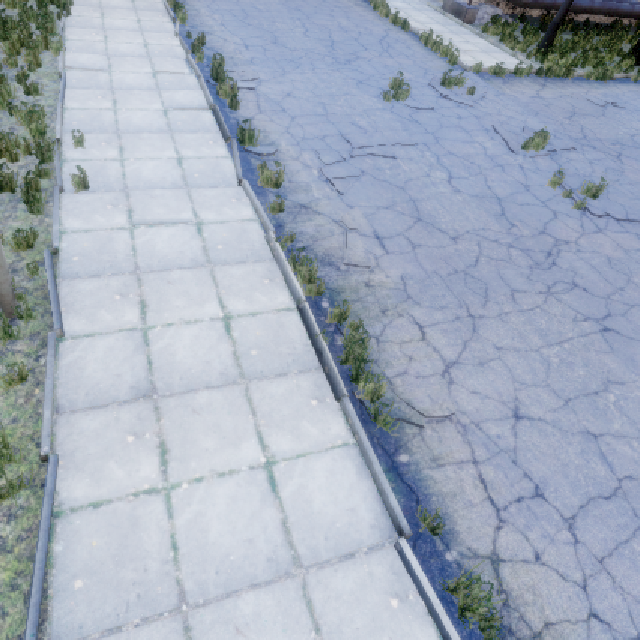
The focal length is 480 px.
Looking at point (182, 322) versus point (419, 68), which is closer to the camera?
point (182, 322)

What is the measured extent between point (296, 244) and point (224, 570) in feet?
15.1

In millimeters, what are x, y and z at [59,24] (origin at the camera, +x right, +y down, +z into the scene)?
(-7052, -7989, 11745)

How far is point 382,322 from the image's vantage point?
668 cm

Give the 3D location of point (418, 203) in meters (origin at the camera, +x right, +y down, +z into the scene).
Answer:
(1.81, -2.21, 8.98)

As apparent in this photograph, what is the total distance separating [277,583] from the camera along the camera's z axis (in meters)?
4.31

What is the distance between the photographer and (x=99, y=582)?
4.01 m

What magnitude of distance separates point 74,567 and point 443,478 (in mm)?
3569

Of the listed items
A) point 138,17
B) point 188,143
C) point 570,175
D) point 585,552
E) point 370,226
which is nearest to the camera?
point 585,552

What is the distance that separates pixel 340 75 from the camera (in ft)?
42.1

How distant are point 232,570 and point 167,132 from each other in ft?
25.7

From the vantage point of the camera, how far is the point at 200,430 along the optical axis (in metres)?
5.06

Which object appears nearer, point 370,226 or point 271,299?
point 271,299

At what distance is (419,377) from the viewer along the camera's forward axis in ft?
20.2

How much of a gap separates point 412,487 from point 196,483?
2.17 m

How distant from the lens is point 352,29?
53.1 feet

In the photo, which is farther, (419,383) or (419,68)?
(419,68)

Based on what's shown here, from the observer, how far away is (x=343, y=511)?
4.81m

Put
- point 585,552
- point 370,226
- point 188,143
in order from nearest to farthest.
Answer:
point 585,552 → point 370,226 → point 188,143

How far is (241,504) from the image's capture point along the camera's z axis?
4669mm

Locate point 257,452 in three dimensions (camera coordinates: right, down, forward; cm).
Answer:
(-66, 133, 504)

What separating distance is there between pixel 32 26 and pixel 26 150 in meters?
6.67

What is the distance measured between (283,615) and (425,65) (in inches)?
605
